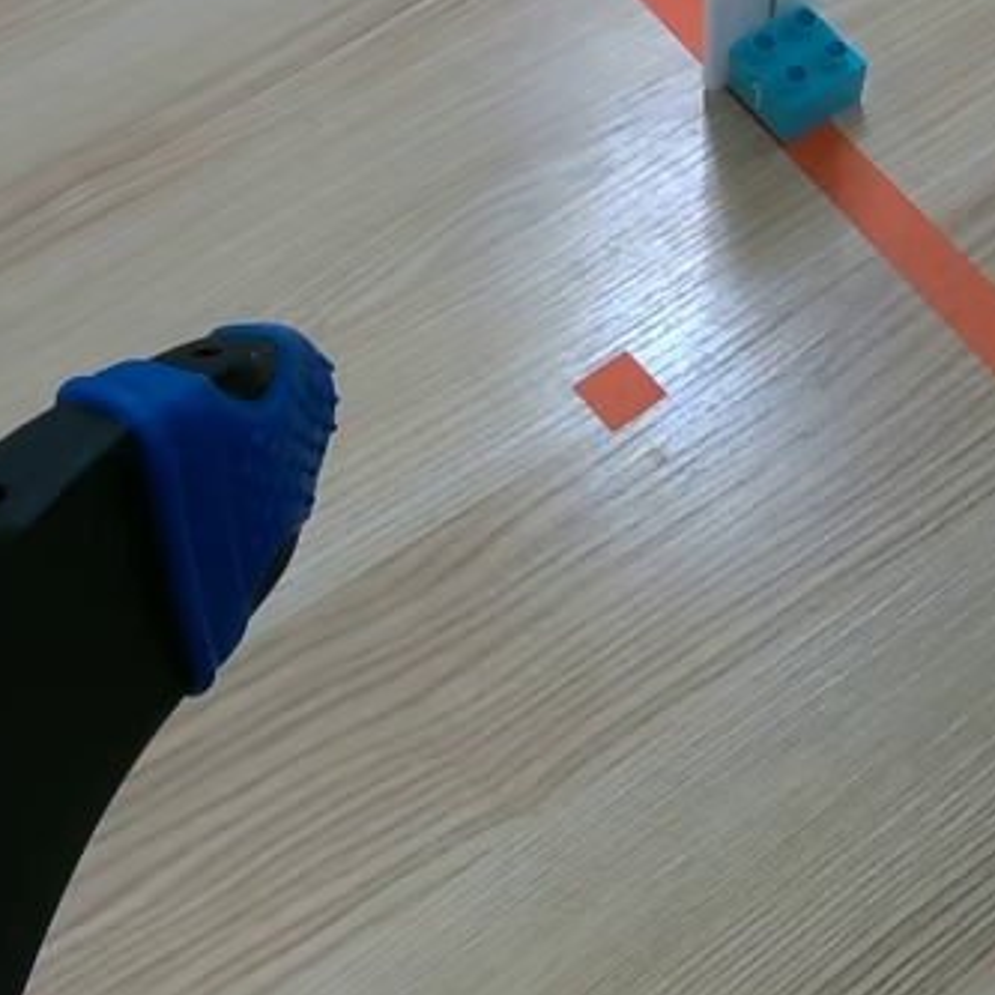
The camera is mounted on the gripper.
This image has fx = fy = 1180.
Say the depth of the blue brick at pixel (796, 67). approximately 37.1 cm
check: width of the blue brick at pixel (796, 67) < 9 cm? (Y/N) Y
